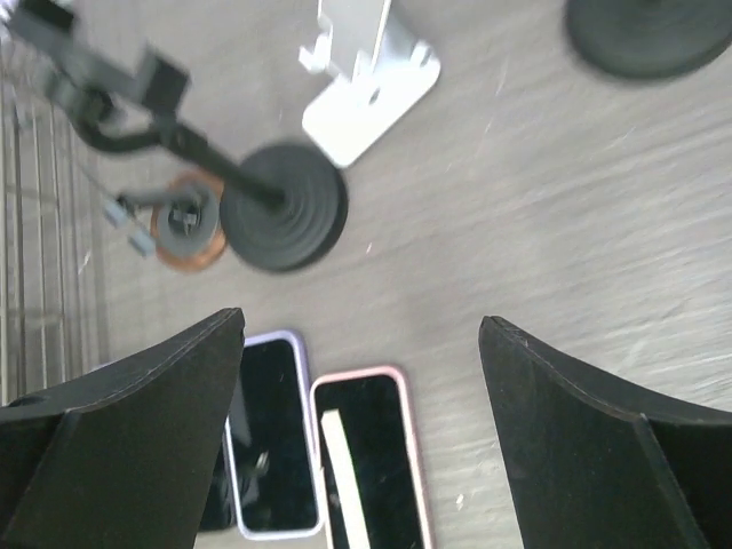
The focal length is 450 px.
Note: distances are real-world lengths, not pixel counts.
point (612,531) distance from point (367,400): 10.2 inches.
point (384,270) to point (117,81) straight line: 8.5 inches.
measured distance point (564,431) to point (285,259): 11.5 inches.
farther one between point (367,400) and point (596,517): Point (367,400).
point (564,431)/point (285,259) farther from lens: Point (285,259).
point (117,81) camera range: 6.8 inches.
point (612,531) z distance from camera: 2.9 inches.
